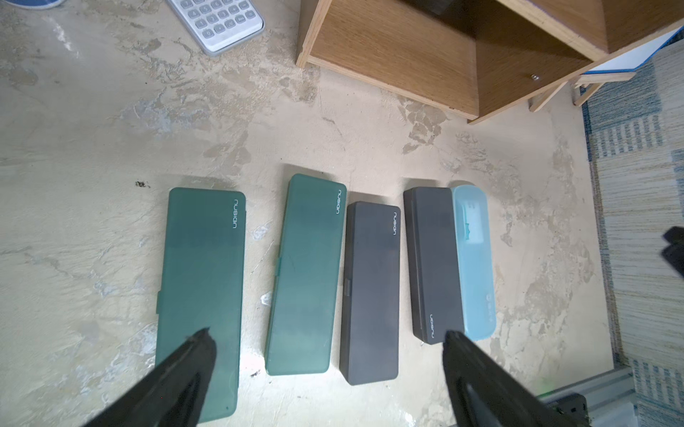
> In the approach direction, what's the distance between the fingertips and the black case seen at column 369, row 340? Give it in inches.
4.7
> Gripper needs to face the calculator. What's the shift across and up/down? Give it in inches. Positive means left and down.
(4.7, -5.5)
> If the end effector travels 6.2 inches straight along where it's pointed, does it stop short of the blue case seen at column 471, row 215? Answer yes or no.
Yes
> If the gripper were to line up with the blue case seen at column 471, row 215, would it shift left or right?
right
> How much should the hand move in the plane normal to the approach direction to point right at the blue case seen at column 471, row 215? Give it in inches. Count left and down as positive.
(-8.5, 3.5)
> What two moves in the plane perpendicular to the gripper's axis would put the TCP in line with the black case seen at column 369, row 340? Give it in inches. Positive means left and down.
(-1.7, 6.5)
